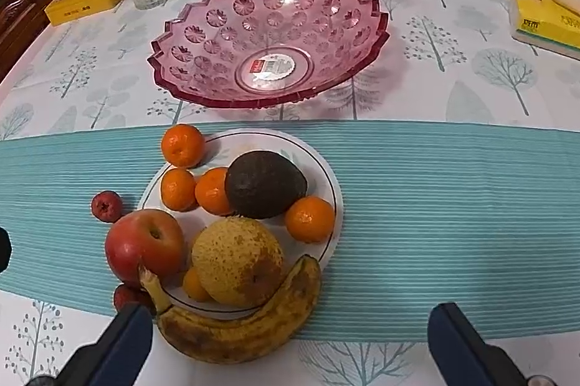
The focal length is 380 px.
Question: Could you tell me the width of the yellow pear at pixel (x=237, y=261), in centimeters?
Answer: 7.0 centimeters.

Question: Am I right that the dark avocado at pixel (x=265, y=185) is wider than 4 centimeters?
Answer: Yes.

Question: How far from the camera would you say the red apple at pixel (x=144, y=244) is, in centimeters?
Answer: 28.2 centimeters.

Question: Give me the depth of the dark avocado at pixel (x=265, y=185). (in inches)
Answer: 11.5 inches.

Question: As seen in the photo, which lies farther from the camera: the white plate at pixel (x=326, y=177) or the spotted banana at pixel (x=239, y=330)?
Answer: The white plate.

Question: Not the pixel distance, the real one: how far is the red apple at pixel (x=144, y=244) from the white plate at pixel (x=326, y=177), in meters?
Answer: 0.178 meters.

